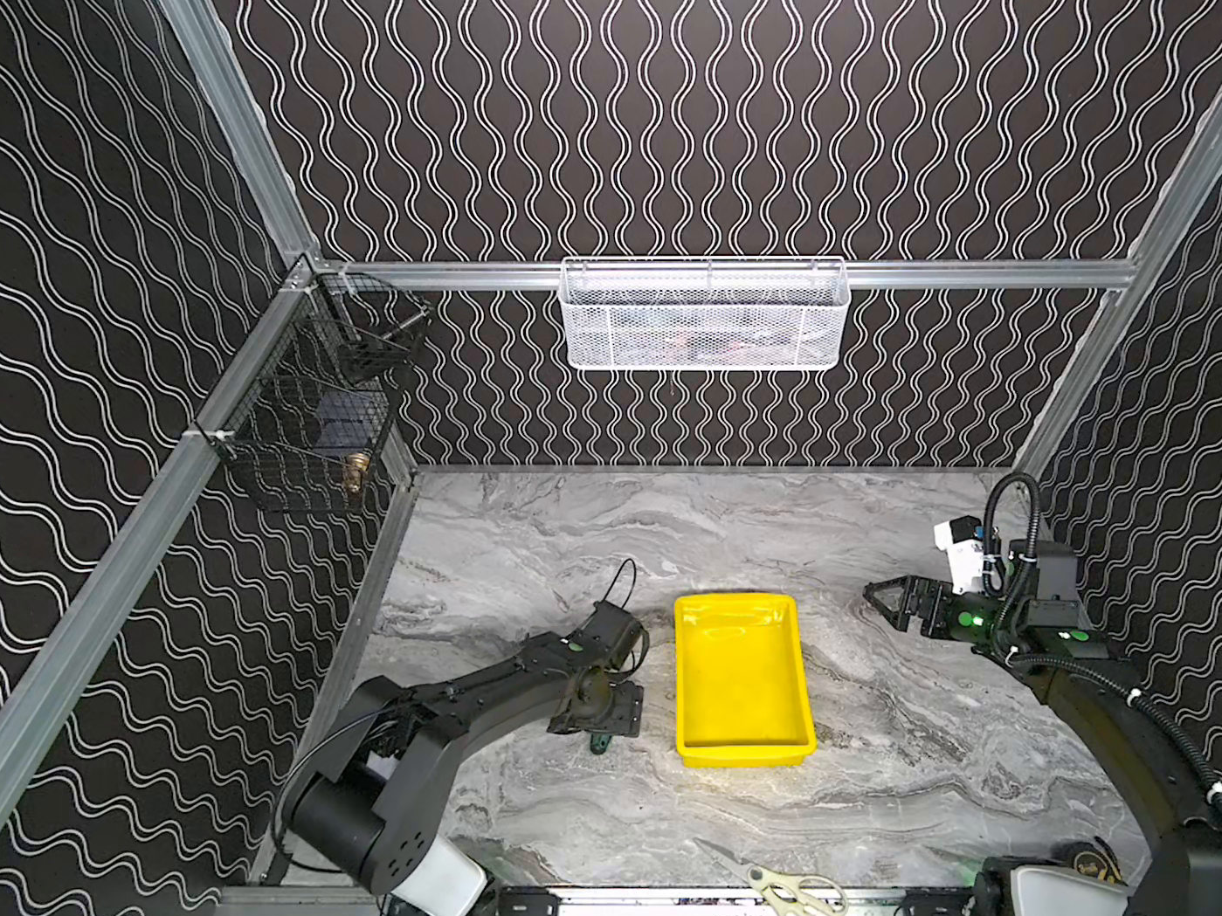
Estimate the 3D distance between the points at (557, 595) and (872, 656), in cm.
50.2
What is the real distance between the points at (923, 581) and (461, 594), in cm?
70.9
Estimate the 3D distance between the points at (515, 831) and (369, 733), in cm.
43.5
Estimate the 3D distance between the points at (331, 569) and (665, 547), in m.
0.533
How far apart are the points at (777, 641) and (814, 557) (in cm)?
17.7
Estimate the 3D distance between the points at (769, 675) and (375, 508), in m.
0.768
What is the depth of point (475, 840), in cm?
82.7
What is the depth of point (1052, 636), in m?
0.612
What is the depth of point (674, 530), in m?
1.146
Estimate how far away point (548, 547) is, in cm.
111.7
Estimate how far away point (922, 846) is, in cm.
82.0
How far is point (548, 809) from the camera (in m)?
0.851
